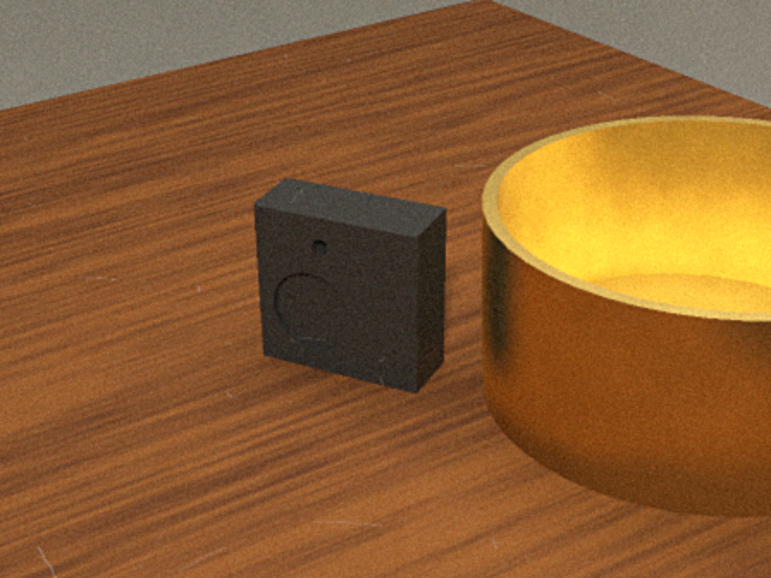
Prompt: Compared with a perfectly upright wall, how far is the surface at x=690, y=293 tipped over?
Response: 90 degrees

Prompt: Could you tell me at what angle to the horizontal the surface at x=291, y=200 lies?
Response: 0 degrees

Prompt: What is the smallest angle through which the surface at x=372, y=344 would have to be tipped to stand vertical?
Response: 0 degrees

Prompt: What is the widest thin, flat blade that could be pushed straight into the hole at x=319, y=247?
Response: 0.6 centimeters

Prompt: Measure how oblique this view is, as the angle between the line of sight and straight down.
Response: 62 degrees

